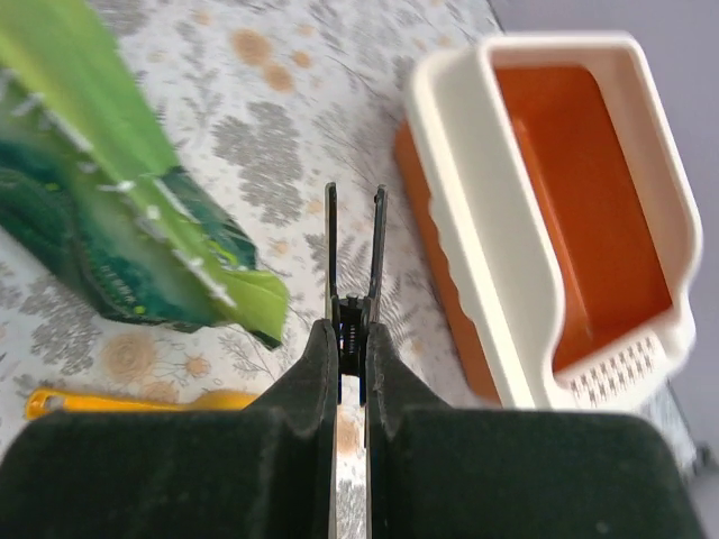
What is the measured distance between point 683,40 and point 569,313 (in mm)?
336

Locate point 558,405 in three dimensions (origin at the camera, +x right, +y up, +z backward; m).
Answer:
(0.172, -0.113, -0.378)

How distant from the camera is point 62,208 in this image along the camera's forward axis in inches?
9.86

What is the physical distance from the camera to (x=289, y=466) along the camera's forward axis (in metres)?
0.046

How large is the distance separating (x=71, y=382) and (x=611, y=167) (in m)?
0.588

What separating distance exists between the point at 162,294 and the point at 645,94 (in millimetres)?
499

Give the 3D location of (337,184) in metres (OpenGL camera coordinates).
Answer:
(-0.024, 0.095, -0.468)

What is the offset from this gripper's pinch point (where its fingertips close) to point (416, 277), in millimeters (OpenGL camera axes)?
(64, 15, -341)

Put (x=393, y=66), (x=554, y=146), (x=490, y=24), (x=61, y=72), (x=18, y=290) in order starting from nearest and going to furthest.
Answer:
(x=61, y=72)
(x=18, y=290)
(x=393, y=66)
(x=554, y=146)
(x=490, y=24)

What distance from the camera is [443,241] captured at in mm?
397

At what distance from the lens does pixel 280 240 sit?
1.415ft

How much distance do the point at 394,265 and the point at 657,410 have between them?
1.534 feet

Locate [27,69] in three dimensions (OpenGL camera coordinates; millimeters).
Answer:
(-144, 89, -190)

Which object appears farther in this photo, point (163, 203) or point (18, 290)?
point (18, 290)

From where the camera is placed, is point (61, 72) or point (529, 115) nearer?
point (61, 72)

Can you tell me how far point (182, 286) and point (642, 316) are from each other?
0.513m

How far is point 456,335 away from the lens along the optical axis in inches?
18.75

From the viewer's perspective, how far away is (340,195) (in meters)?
0.467

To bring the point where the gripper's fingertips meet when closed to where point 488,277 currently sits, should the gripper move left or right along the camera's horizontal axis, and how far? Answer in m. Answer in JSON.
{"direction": "right", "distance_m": 0.113}

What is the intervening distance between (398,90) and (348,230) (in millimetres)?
192

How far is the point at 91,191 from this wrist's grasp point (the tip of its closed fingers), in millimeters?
169

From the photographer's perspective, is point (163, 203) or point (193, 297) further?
point (193, 297)

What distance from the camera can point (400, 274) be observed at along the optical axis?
48.2cm

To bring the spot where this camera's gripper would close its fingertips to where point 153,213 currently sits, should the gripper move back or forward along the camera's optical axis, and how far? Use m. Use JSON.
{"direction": "forward", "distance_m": 0.062}

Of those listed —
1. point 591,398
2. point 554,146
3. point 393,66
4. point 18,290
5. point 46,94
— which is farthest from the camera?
point 554,146

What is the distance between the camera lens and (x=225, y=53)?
440 mm

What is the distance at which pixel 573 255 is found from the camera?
1.890ft
